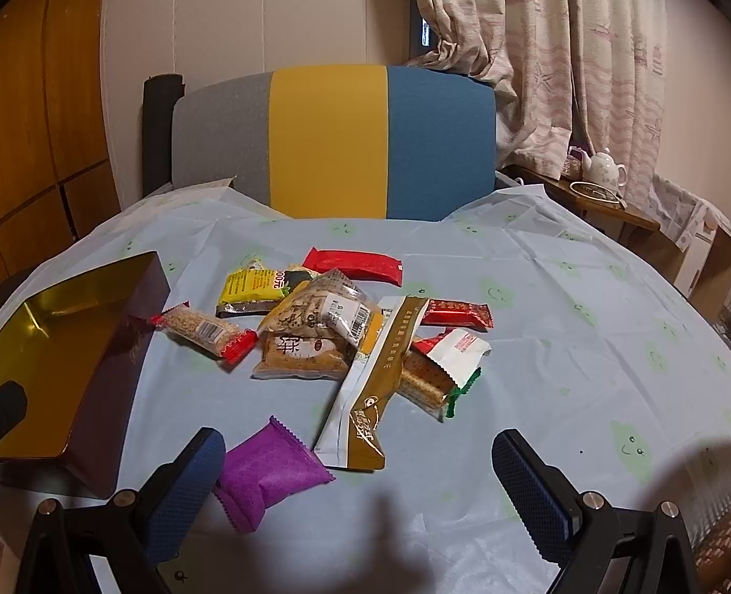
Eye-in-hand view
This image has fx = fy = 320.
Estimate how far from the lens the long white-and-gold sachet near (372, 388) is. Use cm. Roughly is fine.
Approx. 20 cm.

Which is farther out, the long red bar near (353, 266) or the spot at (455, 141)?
The spot at (455, 141).

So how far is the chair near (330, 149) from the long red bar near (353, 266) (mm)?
Approx. 716 mm.

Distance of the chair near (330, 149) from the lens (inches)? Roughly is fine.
Approx. 36 in.

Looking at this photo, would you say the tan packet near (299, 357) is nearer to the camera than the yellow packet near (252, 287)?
Yes.

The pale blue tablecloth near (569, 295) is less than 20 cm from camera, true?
No.

